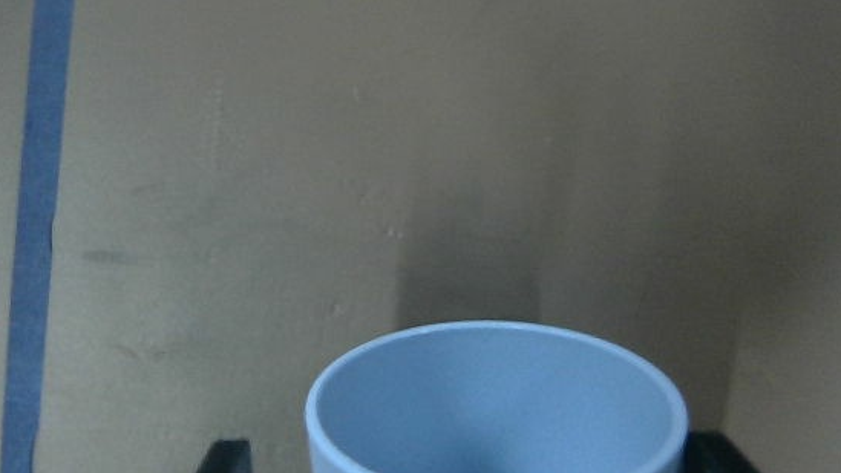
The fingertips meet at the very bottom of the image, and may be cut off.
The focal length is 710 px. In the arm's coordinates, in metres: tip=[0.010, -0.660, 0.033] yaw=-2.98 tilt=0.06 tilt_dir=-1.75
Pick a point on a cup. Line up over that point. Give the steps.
Cup: at (497, 440)
Spot straight below the gripper: (463, 452)
Offset right in the image ≈ 0.010 m
Offset up in the image ≈ -0.006 m
Image right, in the arm's axes = (cos(yaw), sin(yaw)) = (cos(-2.98), sin(-2.98)) = (-0.987, -0.161)
Image up, in the arm's axes = (-sin(yaw), cos(yaw)) = (0.161, -0.987)
Move = offset right × image right + offset up × image up = 0.010 × (-0.987, -0.161) + (-0.006) × (0.161, -0.987) = (-0.011, 0.004) m
New position = tip + move = (0.010, -0.660) + (-0.011, 0.004) = (-0.001, -0.656) m
Distance to move = √((-0.011)² + 0.004²) = 0.012 m
Lined up before the move (within 0.02 m)? 0.012 < 0.02, so yes
